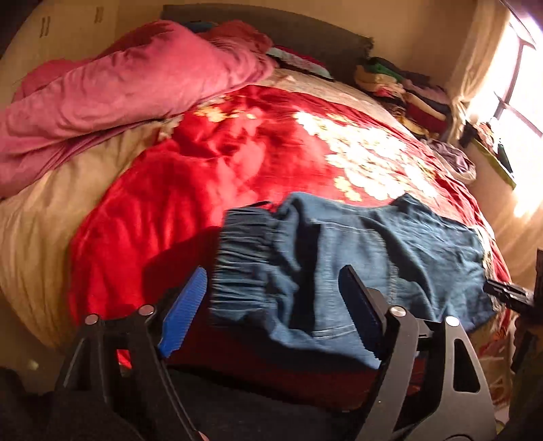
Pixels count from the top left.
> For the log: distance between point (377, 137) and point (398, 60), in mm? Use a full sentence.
The segment joining point (377, 137) and point (398, 60) has a length of 2017 millimeters.
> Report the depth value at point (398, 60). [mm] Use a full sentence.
The distance from the camera to point (398, 60) is 1450 millimeters.
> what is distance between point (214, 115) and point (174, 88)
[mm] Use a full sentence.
The 3D distance between point (214, 115) and point (174, 88) comes to 100 millimeters.
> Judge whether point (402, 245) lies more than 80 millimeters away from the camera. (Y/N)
Y
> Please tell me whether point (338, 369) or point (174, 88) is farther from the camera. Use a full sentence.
Looking at point (338, 369) and point (174, 88), the one further back is point (174, 88).
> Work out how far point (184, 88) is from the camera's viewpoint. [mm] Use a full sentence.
Point (184, 88) lies at roughly 330 millimeters from the camera.
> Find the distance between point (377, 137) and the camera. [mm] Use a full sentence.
Point (377, 137) sits 509 millimeters from the camera.
